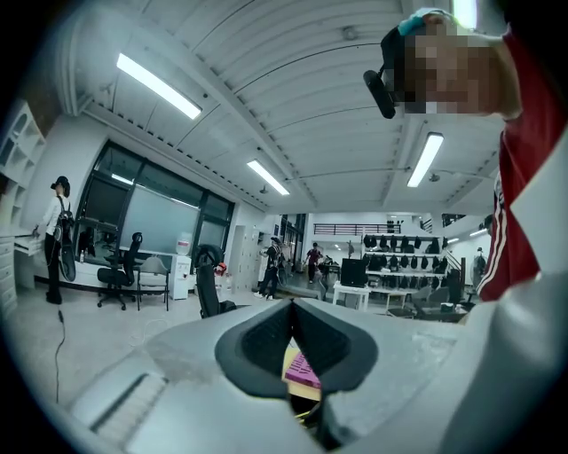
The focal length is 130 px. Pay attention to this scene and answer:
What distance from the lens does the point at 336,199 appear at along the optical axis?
11.262 ft

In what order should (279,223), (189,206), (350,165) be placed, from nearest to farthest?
1. (350,165)
2. (189,206)
3. (279,223)

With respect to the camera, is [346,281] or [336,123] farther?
[346,281]

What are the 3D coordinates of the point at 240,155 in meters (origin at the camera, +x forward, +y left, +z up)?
(2.228, 0.865, 1.403)

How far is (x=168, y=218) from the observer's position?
2297 millimetres

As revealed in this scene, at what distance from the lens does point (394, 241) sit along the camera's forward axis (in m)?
2.293

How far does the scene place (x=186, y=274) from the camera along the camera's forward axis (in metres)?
2.116

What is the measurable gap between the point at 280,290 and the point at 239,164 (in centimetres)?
326.6

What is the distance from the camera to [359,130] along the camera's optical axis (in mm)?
1402

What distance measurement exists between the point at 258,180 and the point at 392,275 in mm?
3681

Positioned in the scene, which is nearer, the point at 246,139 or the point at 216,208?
the point at 246,139

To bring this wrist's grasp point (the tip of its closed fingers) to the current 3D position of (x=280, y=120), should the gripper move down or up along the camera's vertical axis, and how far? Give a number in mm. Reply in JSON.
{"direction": "up", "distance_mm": 1509}

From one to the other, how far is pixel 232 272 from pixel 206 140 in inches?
116.59

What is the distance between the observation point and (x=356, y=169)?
7.163ft

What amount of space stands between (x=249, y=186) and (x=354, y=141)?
2.667 meters

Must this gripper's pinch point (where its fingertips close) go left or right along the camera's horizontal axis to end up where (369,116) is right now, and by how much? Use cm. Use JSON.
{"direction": "right", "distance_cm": 97.7}

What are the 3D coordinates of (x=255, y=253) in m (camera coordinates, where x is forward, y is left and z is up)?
(3.685, 0.909, -0.638)

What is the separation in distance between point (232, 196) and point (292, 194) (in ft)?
5.337

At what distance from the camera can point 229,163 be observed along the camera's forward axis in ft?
8.099

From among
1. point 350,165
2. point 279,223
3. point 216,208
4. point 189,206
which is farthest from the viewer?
point 279,223

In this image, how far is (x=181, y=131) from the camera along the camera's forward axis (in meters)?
1.568

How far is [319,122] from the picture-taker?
1423 millimetres

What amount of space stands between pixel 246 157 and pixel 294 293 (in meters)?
3.408

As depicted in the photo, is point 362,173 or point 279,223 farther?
point 279,223

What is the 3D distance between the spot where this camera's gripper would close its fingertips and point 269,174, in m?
2.304

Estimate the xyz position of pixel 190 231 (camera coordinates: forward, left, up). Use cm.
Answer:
(275.9, 229.1, -2.9)

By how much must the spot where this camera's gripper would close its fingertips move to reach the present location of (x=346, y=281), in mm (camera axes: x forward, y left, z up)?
(2018, -1016, -831)
